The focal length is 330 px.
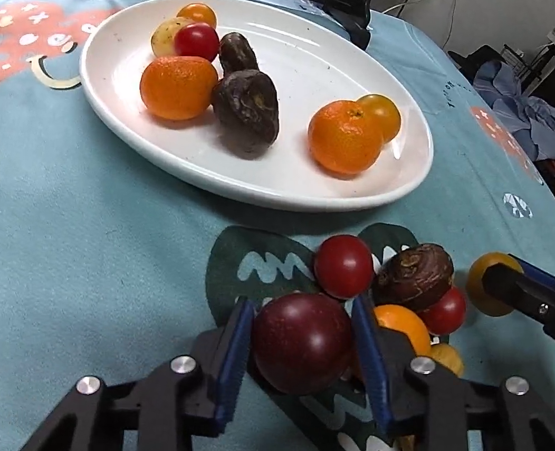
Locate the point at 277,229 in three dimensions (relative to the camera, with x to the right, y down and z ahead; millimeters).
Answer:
(0, 2, 164)

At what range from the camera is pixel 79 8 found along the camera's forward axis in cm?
21.5

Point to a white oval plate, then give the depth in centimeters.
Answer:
(354, 61), 28.1 centimeters

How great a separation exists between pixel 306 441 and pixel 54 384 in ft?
0.330

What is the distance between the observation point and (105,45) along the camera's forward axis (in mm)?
170

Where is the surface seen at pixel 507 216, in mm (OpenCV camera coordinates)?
(225, -9, 261)

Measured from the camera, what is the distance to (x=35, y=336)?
94 mm

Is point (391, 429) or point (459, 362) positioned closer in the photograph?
point (391, 429)

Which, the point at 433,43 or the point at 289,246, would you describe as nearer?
the point at 289,246

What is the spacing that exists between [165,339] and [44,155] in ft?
0.370

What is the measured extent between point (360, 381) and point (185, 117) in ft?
0.526

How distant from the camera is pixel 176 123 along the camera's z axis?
0.574 ft

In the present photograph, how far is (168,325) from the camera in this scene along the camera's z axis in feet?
0.391

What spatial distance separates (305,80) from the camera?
0.258 m

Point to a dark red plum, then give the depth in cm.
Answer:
(301, 343), 10.2 cm

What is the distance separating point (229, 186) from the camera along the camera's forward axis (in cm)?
12.8

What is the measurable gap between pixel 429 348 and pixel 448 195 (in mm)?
172

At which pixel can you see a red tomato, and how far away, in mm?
(344, 266), 143 mm

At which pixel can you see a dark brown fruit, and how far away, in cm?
[415,276], 14.3 cm

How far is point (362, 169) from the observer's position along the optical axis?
186 millimetres
